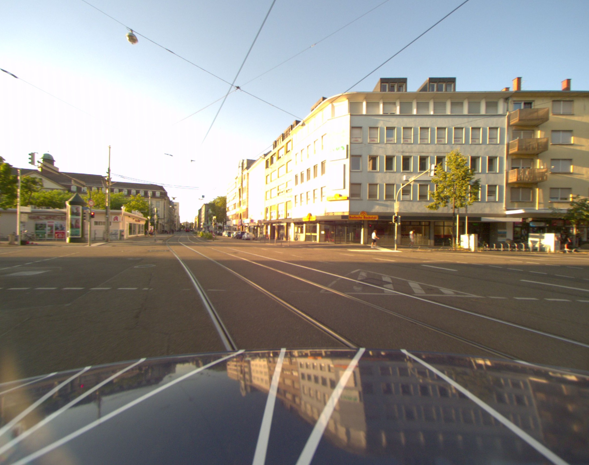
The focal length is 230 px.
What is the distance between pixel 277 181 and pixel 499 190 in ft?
96.2

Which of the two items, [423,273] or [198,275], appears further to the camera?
[423,273]

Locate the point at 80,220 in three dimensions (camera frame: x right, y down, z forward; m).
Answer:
(-22.92, -1.32, 23.87)

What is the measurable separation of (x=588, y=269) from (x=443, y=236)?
17.3 metres

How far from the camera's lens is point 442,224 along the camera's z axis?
29433mm

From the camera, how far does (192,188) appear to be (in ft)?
96.6

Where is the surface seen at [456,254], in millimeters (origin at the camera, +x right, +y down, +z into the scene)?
(12855, 1778, 19266)

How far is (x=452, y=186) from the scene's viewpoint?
72.6ft

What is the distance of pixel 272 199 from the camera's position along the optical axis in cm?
4327

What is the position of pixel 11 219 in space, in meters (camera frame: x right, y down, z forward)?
(-37.64, -1.71, 29.26)

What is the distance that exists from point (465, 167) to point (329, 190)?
1222cm

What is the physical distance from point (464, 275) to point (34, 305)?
1340 cm

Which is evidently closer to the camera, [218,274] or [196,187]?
[218,274]

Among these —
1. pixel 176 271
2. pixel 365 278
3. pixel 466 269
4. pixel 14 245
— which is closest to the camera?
pixel 365 278

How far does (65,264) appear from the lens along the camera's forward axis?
1048 centimetres

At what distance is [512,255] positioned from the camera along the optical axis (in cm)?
1979

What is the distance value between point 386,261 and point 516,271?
5.41 m

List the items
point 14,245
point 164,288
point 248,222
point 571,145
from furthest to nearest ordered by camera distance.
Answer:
point 248,222, point 571,145, point 14,245, point 164,288

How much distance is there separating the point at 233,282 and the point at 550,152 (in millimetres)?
35936

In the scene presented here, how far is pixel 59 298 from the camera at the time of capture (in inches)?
211

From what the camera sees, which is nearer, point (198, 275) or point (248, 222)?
point (198, 275)

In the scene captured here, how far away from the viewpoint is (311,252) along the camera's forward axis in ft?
60.1

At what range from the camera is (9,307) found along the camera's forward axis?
475 centimetres
